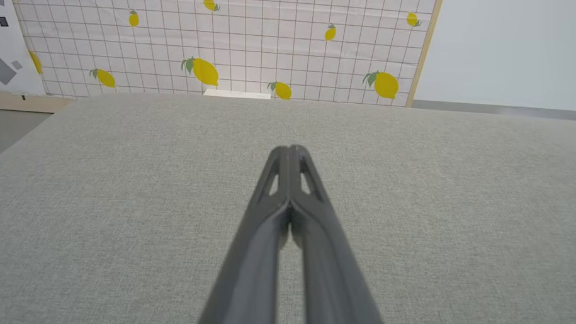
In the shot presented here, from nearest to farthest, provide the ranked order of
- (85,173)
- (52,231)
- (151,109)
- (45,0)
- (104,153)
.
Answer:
(52,231), (85,173), (104,153), (151,109), (45,0)

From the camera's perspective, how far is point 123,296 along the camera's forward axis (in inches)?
8.82

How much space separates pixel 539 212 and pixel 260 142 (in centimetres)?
30.5

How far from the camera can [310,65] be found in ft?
3.114

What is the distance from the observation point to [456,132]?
17.51 inches

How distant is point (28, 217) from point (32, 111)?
1.078 m

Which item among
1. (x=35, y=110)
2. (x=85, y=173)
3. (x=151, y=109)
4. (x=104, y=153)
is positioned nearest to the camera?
(x=85, y=173)

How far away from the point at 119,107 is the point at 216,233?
0.985 feet

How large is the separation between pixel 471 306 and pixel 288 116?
299mm

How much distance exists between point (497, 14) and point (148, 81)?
1.200 meters

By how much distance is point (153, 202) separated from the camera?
0.956 feet

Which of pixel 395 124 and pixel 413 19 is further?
pixel 413 19

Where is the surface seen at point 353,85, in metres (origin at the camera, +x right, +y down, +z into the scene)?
(0.210, -0.251, 0.988)

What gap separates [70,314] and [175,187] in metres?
0.130

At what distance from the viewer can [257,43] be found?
90.7 cm

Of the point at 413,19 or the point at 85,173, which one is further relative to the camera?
the point at 413,19

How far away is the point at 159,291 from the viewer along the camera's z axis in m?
0.229

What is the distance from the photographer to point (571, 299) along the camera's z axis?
0.817ft

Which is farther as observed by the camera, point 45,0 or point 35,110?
point 35,110

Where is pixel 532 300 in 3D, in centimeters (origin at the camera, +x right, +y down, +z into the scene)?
(18.9, 10.7, 24.7)

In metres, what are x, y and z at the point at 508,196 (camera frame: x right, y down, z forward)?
(0.232, 0.036, 0.333)

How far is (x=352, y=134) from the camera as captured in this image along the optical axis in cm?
41.1

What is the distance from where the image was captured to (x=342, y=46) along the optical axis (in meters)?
0.913
